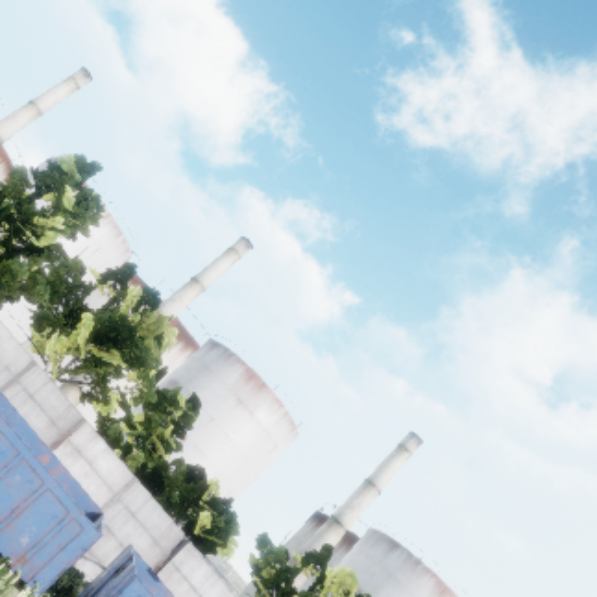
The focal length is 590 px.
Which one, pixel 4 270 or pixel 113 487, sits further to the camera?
pixel 4 270

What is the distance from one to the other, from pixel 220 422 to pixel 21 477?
126 ft

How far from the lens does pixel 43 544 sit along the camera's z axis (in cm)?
1419

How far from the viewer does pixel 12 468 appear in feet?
47.1

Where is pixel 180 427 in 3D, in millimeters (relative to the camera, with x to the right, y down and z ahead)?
(-6306, 6647, 30099)

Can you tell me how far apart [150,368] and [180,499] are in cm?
629

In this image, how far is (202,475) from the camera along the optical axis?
2670cm

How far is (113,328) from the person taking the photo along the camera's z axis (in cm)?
2307

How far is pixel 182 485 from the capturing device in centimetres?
2793

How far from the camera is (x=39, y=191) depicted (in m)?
25.6

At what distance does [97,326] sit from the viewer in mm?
22952

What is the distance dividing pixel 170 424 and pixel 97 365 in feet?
25.7

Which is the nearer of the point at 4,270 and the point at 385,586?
the point at 4,270

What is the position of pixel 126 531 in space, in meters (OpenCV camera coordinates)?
(-6.44, 8.52, 21.24)

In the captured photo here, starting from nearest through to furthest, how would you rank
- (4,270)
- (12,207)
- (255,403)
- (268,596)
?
(12,207) → (4,270) → (268,596) → (255,403)

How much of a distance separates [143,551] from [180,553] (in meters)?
1.35

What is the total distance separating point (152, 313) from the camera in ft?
87.4

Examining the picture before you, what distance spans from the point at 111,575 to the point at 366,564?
4555 centimetres

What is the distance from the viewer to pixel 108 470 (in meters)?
21.5

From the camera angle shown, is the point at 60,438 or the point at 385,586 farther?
the point at 385,586

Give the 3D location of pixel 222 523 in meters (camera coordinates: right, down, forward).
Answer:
(-3.58, 9.98, 26.35)

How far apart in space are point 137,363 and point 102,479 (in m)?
7.21

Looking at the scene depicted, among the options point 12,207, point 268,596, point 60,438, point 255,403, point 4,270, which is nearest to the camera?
point 60,438
